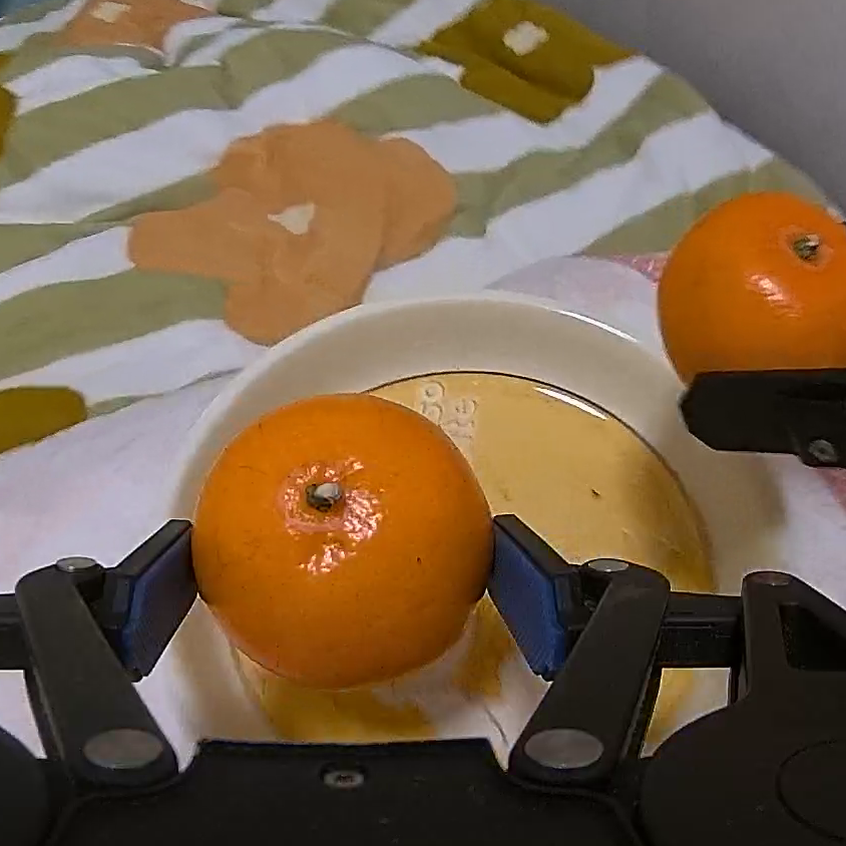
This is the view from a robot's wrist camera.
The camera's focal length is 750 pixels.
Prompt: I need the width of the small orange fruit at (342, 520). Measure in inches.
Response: 2.2

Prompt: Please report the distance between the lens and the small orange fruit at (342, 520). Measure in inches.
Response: 5.0

